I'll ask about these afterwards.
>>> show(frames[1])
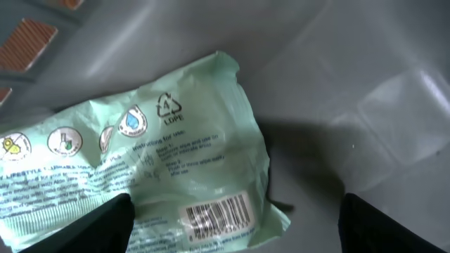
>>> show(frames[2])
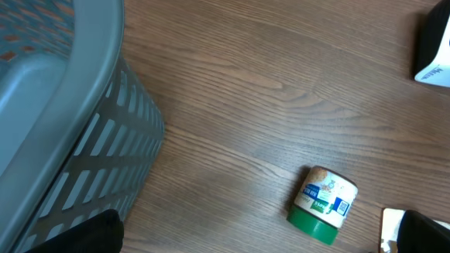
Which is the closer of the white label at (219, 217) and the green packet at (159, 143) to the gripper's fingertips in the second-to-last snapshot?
white label
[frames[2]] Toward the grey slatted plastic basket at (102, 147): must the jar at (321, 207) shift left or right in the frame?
left
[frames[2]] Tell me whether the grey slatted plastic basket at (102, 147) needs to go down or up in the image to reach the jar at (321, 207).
down
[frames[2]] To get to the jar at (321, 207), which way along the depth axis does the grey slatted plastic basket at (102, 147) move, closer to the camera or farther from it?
farther
